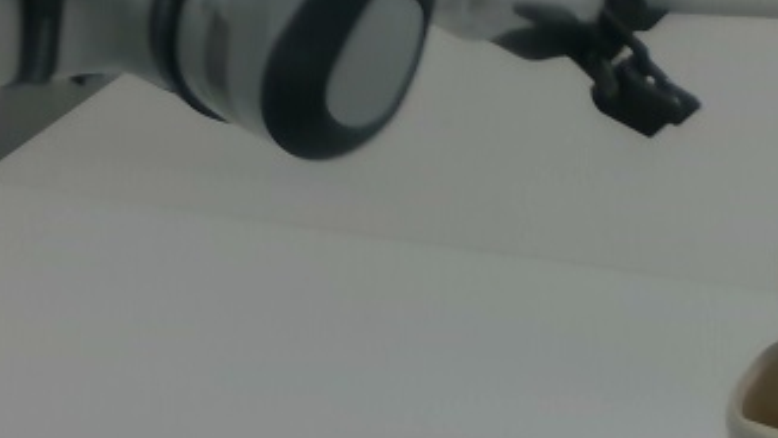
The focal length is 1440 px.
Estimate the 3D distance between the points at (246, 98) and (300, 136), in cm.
3.2
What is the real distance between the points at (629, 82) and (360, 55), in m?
0.192
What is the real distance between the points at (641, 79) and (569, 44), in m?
0.046
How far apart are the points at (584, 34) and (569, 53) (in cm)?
1.4
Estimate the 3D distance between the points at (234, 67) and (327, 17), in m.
0.054
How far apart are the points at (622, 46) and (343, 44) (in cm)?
23.1
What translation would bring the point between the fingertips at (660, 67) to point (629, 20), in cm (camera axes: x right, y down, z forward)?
-1.8, -3.2, 1.0
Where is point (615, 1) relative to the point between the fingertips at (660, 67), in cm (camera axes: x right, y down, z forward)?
-3.0, -4.0, -1.0
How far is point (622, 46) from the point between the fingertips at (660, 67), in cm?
8.5
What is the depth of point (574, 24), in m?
0.802
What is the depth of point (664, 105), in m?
0.838
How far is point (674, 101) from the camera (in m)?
0.844
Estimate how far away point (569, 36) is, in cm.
80.7
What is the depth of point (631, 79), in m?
0.810
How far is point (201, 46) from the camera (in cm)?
71.1
